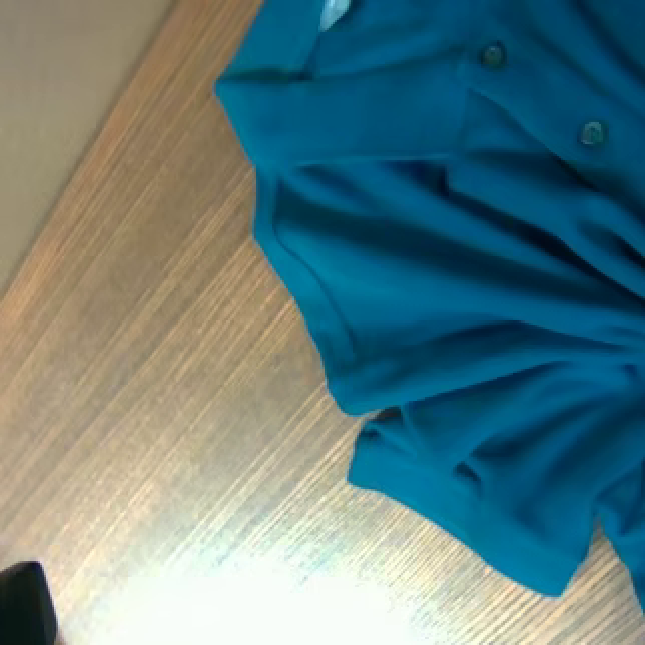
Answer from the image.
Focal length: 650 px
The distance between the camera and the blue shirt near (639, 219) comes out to 27.9 centimetres.
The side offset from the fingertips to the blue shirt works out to 11.1 centimetres right.
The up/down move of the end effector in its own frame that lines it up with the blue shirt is 1.0 centimetres up.
